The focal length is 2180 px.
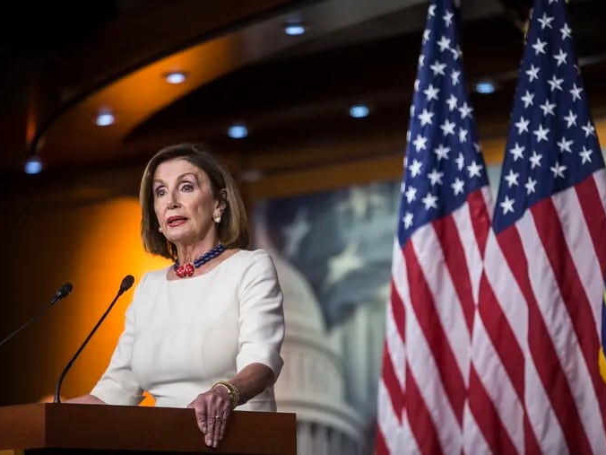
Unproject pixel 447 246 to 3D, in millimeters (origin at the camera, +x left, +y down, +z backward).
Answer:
(-538, 70, -8106)

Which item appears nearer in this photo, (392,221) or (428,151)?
(428,151)

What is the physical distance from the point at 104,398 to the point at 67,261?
8.09 m

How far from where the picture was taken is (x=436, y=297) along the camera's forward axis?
801cm

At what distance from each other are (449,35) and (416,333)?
4.05 ft

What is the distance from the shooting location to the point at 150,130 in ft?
45.5

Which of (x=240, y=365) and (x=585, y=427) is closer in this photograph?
(x=240, y=365)

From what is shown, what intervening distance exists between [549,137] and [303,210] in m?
5.35

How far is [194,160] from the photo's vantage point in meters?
5.62

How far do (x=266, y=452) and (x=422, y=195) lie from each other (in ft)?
11.4

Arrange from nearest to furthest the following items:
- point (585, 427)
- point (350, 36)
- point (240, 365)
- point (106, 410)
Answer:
point (106, 410) → point (240, 365) → point (585, 427) → point (350, 36)

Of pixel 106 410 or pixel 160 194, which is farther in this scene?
pixel 160 194

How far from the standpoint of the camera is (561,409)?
7.42 metres

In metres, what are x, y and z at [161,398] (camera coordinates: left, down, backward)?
(0.35, 0.43, -5.48)

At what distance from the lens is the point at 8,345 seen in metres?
13.3

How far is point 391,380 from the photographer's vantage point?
8.05 m

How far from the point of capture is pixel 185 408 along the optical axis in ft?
15.1

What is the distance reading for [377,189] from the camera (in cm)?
1277

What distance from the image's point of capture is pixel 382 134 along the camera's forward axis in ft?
42.6

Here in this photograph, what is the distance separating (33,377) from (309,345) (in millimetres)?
1733

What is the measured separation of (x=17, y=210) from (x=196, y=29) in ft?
17.6

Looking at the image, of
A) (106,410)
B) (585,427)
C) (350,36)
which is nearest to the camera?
(106,410)

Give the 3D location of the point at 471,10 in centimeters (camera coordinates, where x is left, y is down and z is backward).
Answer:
(-76, -99, -992)
